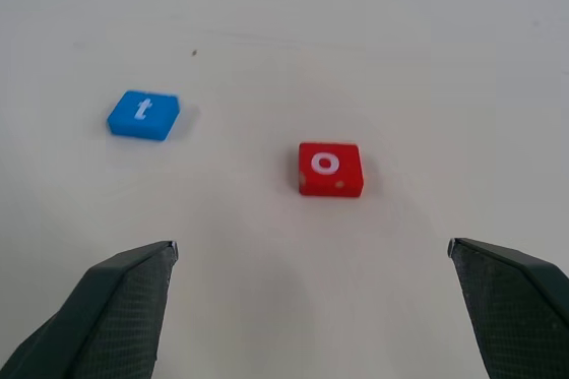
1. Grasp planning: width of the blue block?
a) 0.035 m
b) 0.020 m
a
